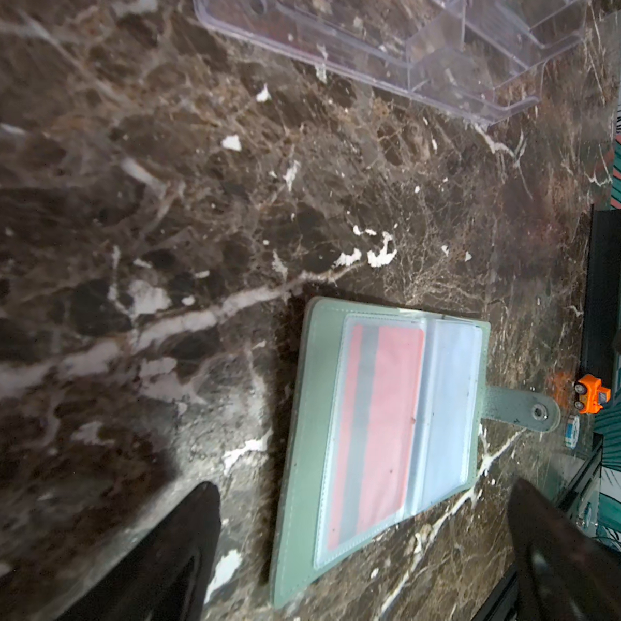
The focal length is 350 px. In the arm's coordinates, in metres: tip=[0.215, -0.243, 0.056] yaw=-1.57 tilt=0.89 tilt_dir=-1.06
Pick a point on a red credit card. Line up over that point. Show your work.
Red credit card: at (378, 419)
Where the gripper would land: (263, 446)
Error right in the image ≈ 0.053 m
Error up in the image ≈ -0.004 m
Image right, in the arm's axes = (cos(yaw), sin(yaw)) = (cos(-1.57), sin(-1.57)) = (0.001, -1.000)
Image up, in the arm's axes = (-sin(yaw), cos(yaw)) = (1.000, 0.001)
Move = error right × image right + error up × image up = 0.053 × (0.001, -1.000) + (-0.004) × (1.000, 0.001) = (-0.004, -0.053) m
Goal = tip + move = (0.215, -0.243) + (-0.004, -0.053) = (0.211, -0.296) m
Length of the move = √((-0.004)² + (-0.053)²) = 0.053 m
Lined up to begin with (within 0.02 m)? 0.053 ≥ 0.02, so no
